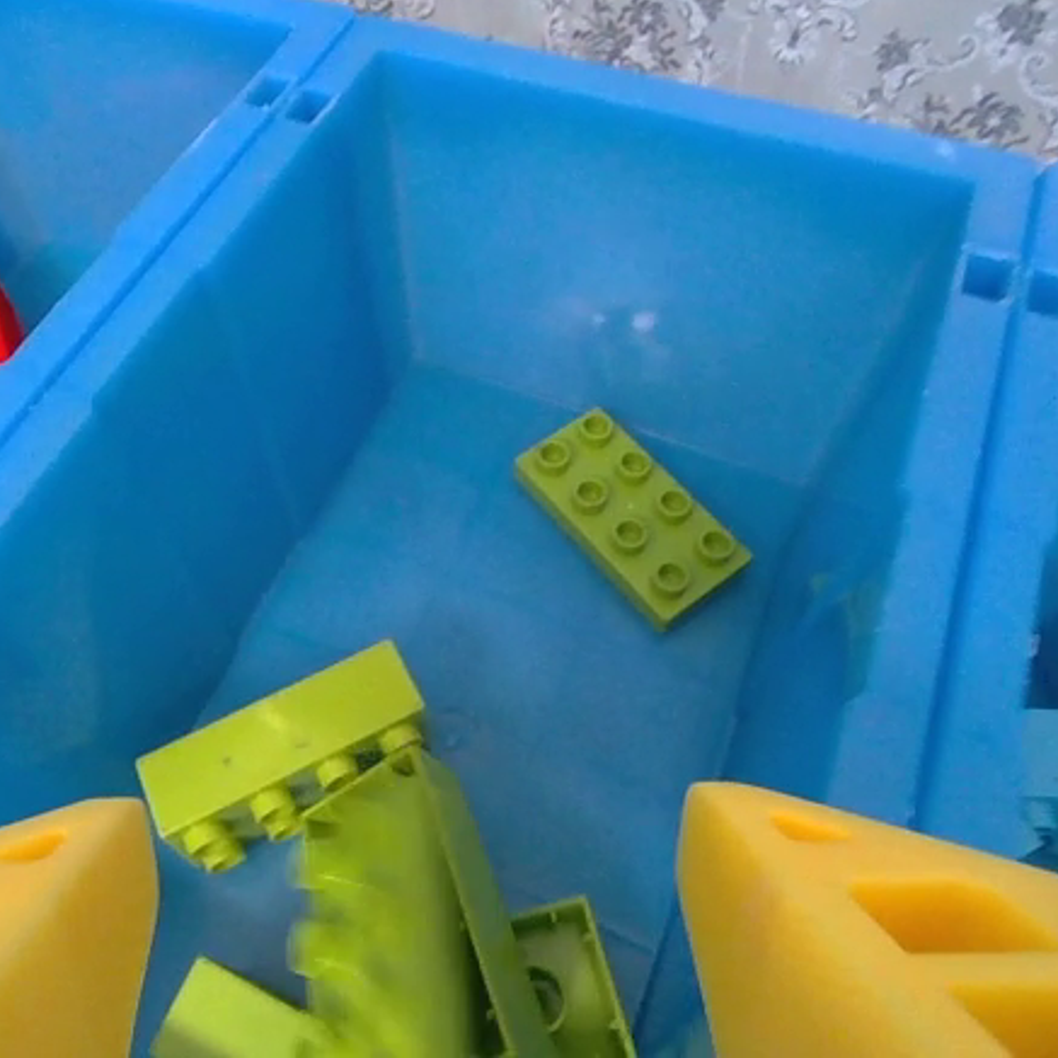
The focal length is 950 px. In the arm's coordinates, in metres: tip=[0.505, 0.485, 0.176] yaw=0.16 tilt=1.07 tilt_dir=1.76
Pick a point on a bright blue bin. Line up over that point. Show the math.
Bright blue bin: pixel (27, 102)
Spot straight below the gripper: (451, 986)
Offset right in the picture ≈ -0.117 m
Offset up in the picture ≈ 0.239 m
Picture right, in the arm's axes = (cos(yaw), sin(yaw)) = (cos(0.16), sin(0.16)) = (0.987, 0.159)
Picture up, in the arm's axes = (-sin(yaw), cos(yaw)) = (-0.159, 0.987)
Move = offset right × picture right + offset up × picture up = -0.117 × (0.987, 0.159) + 0.239 × (-0.159, 0.987) = (-0.153, 0.217) m
Target = tip + move = (0.505, 0.485) + (-0.153, 0.217) = (0.352, 0.702) m
Length of the move = √((-0.153)² + 0.217²) = 0.266 m
Lined up already (within 0.02 m)? 0.266 ≥ 0.02, so no
